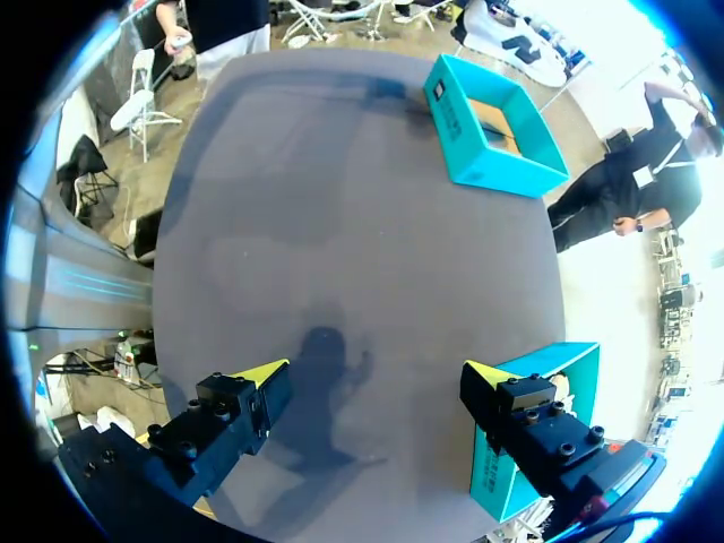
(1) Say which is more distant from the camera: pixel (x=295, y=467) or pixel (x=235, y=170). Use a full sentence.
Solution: When pixel (x=295, y=467) and pixel (x=235, y=170) are compared by camera distance, the farther is pixel (x=235, y=170).
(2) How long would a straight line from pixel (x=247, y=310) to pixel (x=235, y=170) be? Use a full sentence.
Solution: The straight-line distance between pixel (x=247, y=310) and pixel (x=235, y=170) is 11.3 inches.
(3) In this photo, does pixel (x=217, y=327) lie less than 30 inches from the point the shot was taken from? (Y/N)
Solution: Y.
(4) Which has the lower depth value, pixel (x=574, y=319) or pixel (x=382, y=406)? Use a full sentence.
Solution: For pixel (x=574, y=319) versus pixel (x=382, y=406), closer to the camera is pixel (x=382, y=406).
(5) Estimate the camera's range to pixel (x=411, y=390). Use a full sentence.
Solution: The estimated depth of pixel (x=411, y=390) from the camera is 15.6 inches.
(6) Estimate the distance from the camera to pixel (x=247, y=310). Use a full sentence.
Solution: The camera depth at pixel (x=247, y=310) is 14.2 inches.
